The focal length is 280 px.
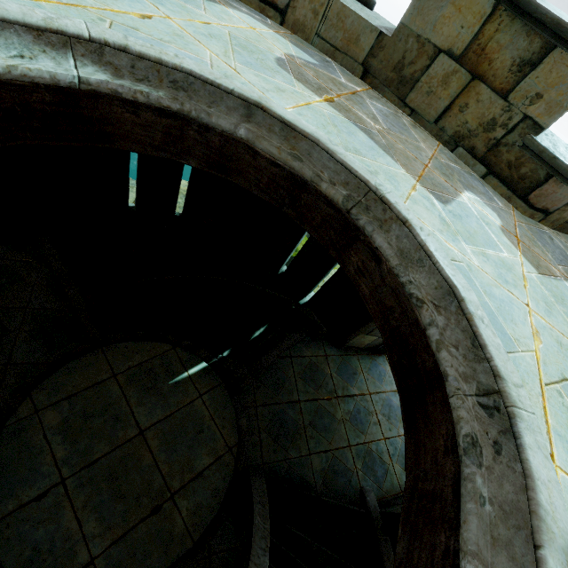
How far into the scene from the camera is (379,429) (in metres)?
6.18

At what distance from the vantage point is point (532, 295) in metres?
2.34

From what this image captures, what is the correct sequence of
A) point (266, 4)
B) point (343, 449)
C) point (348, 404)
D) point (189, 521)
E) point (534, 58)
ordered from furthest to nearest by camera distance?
point (348, 404) > point (343, 449) > point (189, 521) > point (266, 4) > point (534, 58)

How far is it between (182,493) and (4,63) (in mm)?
5035

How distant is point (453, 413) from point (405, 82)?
4.17 meters

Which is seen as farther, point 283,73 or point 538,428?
point 283,73

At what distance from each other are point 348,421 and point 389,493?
1.43 meters

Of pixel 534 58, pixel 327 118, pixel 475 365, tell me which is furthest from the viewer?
pixel 534 58

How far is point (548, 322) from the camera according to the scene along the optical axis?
7.14ft

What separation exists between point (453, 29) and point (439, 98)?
67cm

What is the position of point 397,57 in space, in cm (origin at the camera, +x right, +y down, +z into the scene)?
(148, -296, 371)

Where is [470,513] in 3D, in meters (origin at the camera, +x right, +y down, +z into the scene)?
(0.77, 0.95, 1.17)

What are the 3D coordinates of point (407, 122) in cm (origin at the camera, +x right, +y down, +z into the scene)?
(166, -217, 381)

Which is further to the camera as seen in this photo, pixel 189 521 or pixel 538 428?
pixel 189 521

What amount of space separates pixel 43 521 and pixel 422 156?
6.29 meters

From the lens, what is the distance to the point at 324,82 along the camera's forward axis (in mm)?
3182

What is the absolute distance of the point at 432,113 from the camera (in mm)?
3852

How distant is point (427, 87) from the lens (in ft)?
12.2

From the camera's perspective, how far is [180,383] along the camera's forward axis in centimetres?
501

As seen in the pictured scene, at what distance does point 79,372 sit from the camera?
14.7ft

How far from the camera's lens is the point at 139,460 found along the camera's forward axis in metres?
4.20

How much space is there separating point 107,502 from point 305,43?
22.0ft

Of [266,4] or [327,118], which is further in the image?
[266,4]
